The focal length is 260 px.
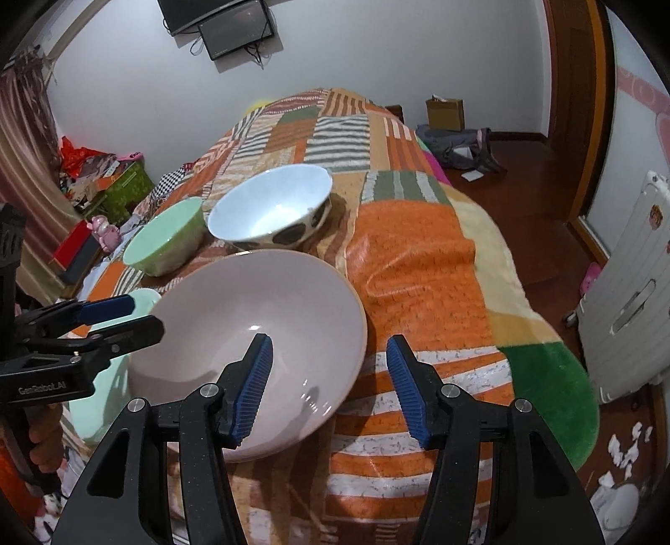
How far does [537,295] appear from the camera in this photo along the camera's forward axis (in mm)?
724

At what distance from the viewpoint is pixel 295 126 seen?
0.539 meters

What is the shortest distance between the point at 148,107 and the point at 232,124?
66.0cm

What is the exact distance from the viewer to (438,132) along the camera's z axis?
1209mm

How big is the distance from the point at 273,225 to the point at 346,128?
12.27 inches

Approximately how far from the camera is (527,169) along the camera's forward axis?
46.66 inches

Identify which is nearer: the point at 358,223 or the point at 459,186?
the point at 358,223

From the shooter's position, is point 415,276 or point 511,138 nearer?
point 415,276

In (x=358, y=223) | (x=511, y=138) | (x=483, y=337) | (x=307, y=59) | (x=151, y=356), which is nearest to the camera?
(x=483, y=337)

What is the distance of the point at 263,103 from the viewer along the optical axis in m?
1.293

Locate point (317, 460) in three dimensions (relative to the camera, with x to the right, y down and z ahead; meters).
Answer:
(-0.005, 0.096, 0.111)

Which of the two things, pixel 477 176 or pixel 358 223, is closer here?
pixel 358 223

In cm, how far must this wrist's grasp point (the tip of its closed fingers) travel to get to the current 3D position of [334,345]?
2.2

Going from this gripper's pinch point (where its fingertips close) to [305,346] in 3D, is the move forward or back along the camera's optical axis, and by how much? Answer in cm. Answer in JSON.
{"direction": "forward", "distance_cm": 4.3}

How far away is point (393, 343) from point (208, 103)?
1782mm

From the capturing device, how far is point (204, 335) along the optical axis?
0.189 meters

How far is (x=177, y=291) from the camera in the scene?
18.2 cm

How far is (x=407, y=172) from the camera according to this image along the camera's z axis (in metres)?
0.336

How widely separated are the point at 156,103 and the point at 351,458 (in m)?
1.995

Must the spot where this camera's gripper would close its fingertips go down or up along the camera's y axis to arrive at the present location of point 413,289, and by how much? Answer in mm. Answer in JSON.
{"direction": "up", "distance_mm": 30}

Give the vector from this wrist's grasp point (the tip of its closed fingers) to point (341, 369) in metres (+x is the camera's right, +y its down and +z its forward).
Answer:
(0.006, 0.012, 0.003)

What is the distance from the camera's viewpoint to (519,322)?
13.8 cm

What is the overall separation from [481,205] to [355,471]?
4.312 ft

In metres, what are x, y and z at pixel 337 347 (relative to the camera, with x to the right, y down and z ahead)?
(0.006, 0.040, 0.148)

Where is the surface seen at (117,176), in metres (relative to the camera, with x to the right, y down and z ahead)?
(-1.428, -0.695, 1.227)

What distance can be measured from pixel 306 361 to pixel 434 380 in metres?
0.100

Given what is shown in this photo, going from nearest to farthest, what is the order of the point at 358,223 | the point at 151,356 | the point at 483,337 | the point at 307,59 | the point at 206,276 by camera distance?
the point at 483,337 < the point at 151,356 < the point at 206,276 < the point at 358,223 < the point at 307,59
